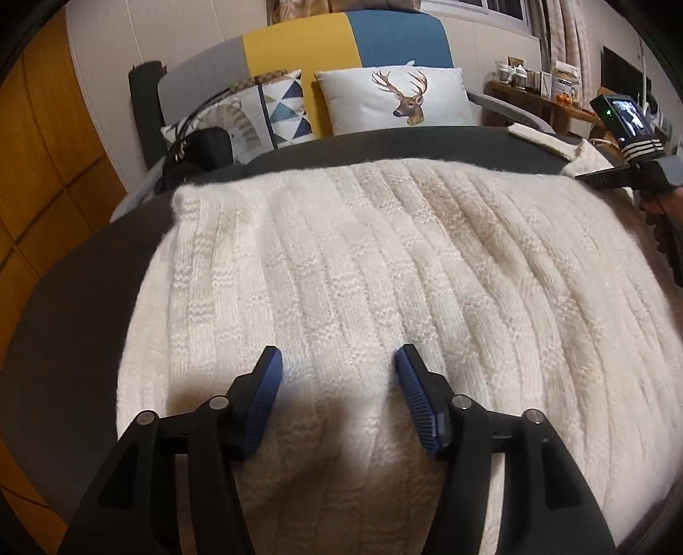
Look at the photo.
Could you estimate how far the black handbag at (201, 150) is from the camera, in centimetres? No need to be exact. Looks like 59 cm.
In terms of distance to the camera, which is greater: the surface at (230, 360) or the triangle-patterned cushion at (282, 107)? That would be the triangle-patterned cushion at (282, 107).
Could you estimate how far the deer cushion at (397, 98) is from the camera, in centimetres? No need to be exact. Estimated at 63 cm.
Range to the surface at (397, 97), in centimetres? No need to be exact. It's about 63 cm away.
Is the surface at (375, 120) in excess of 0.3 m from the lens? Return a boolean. true
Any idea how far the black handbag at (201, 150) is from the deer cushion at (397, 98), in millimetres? It comes to 590 mm.
